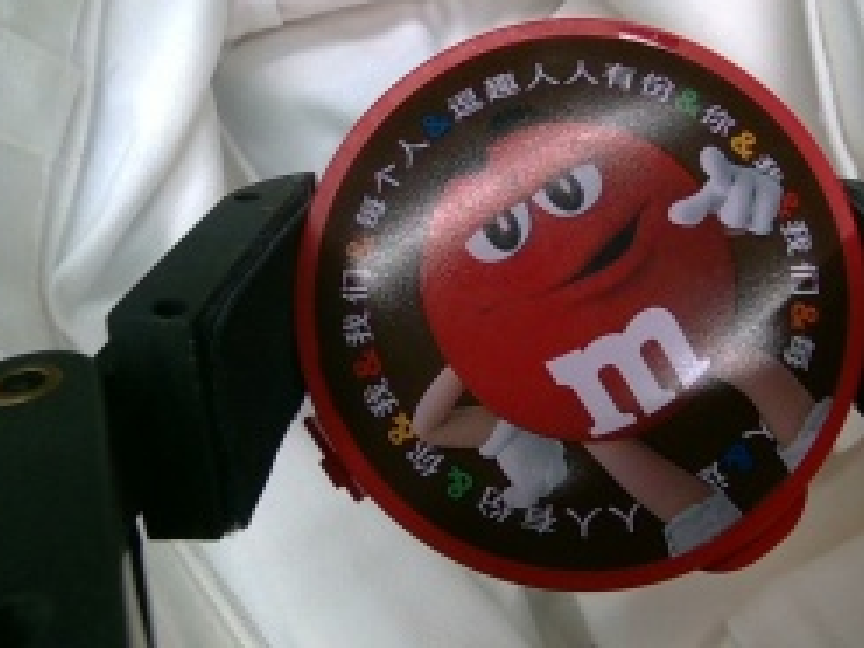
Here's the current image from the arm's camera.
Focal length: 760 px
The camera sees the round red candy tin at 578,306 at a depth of 79 millimetres.
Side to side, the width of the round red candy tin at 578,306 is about 60 millimetres.
